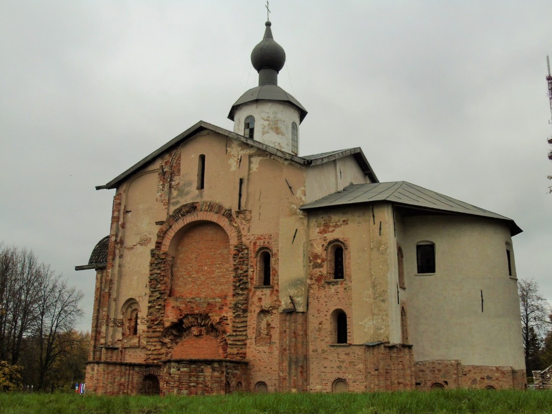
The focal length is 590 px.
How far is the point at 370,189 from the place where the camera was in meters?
19.4

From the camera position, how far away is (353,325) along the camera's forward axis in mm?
16163

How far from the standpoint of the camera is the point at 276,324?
1713 cm

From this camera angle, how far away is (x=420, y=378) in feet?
56.2

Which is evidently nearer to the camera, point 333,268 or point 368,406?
point 368,406

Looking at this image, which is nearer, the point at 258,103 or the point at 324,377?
the point at 324,377

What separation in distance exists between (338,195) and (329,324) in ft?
14.1

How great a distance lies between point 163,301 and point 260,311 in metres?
3.68

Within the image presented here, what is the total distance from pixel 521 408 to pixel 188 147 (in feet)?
46.4

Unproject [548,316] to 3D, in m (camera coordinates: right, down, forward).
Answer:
(15.65, 6.30, 33.67)

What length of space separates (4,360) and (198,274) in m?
15.1

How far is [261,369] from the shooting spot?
55.6ft

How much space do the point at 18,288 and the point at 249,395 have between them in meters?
22.3

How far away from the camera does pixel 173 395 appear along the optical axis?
14269 millimetres

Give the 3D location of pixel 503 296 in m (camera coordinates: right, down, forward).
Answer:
(6.75, 2.65, 17.40)

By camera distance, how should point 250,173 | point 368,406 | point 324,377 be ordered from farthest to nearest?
point 250,173
point 324,377
point 368,406

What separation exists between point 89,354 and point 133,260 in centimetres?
351

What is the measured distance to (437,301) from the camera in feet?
57.5

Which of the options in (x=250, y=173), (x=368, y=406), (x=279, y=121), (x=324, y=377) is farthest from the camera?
(x=279, y=121)

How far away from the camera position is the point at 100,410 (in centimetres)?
1140

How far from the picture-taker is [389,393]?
11249 millimetres

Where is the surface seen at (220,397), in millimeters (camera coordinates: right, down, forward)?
(-1172, 4022, 12472)

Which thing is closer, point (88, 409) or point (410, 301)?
point (88, 409)
